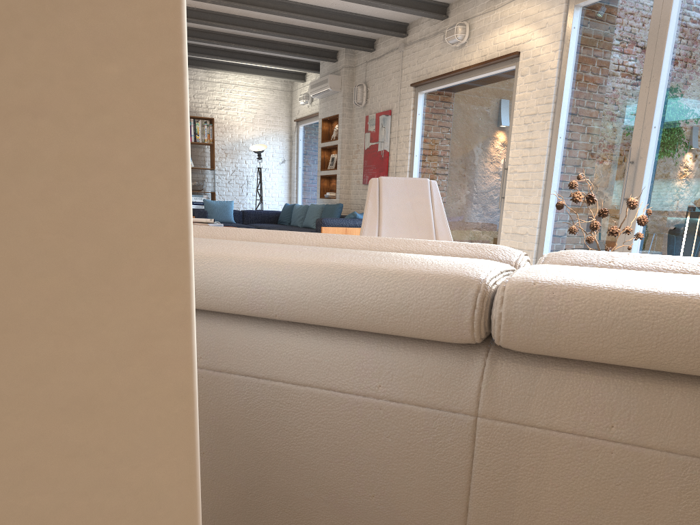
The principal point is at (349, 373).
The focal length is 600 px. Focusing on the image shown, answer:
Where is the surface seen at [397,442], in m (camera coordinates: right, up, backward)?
(0.07, -0.09, -0.82)

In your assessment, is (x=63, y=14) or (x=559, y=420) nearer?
(x=63, y=14)

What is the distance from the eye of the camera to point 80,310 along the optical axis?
1.32ft

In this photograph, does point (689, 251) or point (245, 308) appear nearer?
point (245, 308)

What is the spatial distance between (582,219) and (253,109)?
7.78 m

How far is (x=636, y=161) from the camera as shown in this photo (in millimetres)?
4767

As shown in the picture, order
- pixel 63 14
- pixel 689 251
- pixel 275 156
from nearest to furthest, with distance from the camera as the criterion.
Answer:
1. pixel 63 14
2. pixel 689 251
3. pixel 275 156

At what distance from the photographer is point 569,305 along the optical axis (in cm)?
68

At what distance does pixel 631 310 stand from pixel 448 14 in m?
7.35

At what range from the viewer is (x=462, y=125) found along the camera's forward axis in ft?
22.5

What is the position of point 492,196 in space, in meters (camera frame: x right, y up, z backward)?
(1.55, 1.93, -6.48)

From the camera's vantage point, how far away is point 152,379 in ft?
1.43

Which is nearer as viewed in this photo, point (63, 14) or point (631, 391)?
point (63, 14)

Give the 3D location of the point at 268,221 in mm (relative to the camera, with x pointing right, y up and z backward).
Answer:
(-1473, 2737, -10748)

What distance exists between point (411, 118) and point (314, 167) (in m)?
3.59

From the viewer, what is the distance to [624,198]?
4858 mm

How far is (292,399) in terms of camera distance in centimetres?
87

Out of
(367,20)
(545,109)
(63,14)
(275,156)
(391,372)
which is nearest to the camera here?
(63,14)

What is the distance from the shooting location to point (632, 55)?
4795 mm

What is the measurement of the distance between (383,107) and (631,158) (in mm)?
4363

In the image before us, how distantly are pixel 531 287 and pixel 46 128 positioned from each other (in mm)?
522

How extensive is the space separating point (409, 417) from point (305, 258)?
0.26 m

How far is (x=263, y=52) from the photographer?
9284 millimetres
